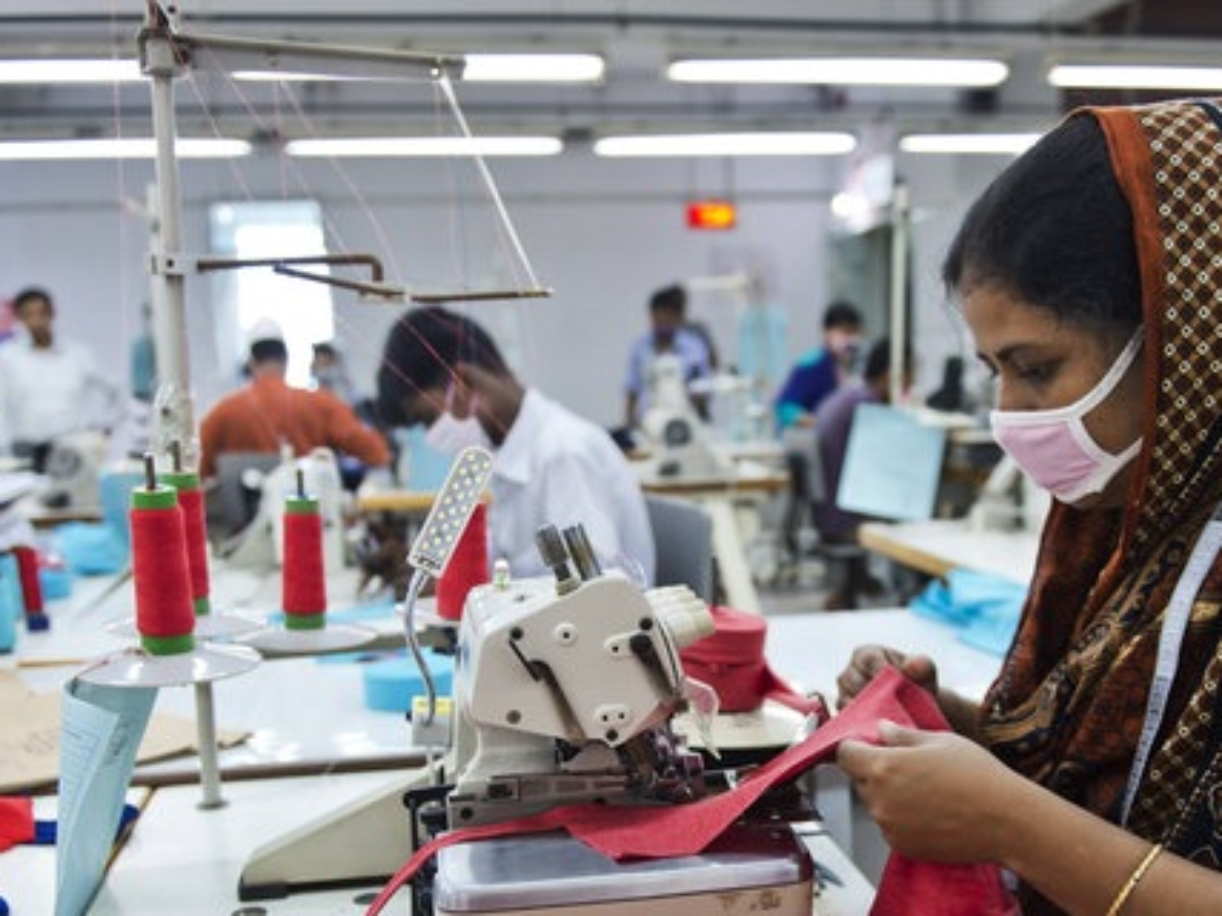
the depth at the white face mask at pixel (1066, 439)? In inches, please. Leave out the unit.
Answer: 43.1
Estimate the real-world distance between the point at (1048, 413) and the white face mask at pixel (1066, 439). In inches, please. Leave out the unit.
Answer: 0.9
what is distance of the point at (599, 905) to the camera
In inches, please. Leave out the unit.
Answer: 42.3
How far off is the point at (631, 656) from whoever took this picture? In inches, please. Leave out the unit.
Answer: 44.1
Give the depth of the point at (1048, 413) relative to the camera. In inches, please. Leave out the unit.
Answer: 42.8
